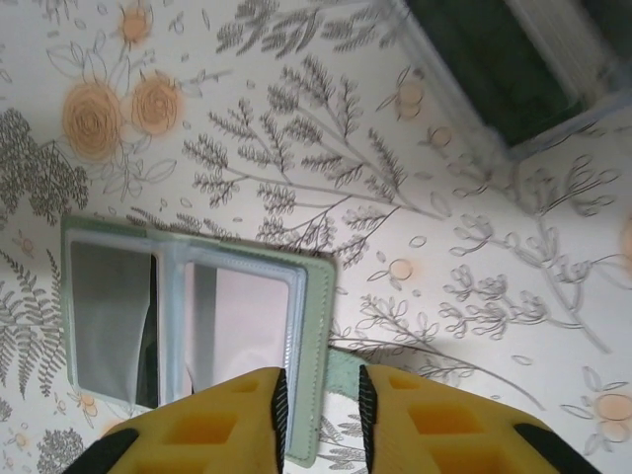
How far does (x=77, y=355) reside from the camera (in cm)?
21.7

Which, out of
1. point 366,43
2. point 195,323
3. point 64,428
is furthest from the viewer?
point 64,428

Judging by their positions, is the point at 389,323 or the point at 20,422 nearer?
the point at 389,323

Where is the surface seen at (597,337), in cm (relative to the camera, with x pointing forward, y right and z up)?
(14.2, 10.4, -3.7)

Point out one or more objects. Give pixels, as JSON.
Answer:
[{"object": "box", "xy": [504, 59]}]

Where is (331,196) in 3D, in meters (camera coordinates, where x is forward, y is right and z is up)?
(0.165, 0.005, 0.017)

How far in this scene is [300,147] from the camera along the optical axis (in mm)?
165

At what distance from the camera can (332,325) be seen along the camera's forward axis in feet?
0.575

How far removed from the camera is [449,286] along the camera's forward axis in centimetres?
15.6

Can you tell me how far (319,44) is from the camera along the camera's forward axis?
156 mm

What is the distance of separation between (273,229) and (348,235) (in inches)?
1.39

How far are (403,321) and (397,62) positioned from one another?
4.11 inches

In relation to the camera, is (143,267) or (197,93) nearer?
(197,93)

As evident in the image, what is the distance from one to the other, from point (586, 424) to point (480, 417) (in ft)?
0.391

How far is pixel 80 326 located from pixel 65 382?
0.056 metres

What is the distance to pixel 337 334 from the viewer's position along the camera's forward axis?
0.575 ft

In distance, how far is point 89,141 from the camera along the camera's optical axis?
0.662 ft

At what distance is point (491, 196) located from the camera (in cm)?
14.5
